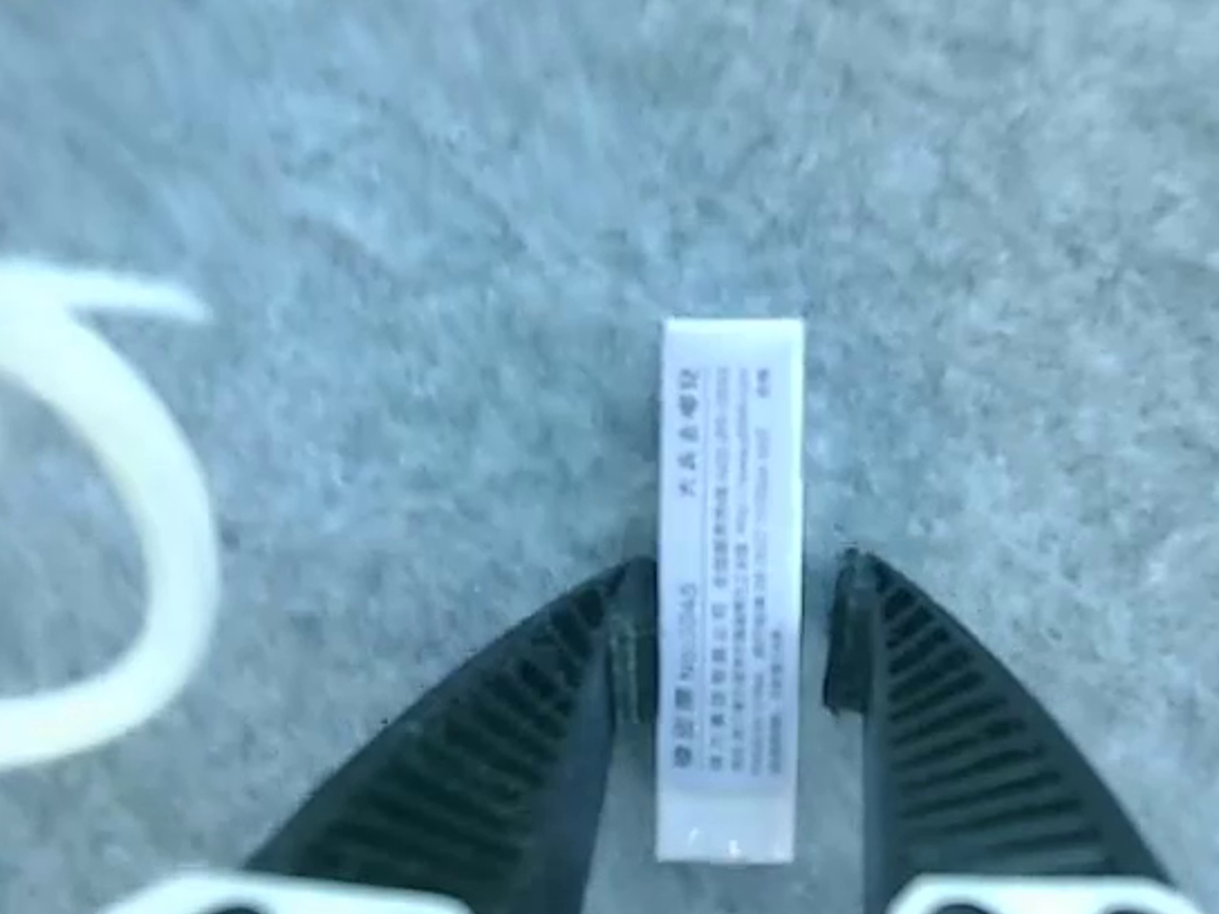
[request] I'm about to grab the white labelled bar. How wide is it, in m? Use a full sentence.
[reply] From the image, the width of the white labelled bar is estimated at 0.016 m.
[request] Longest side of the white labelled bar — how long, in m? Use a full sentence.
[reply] Along its longest axis, the white labelled bar measures 0.065 m.
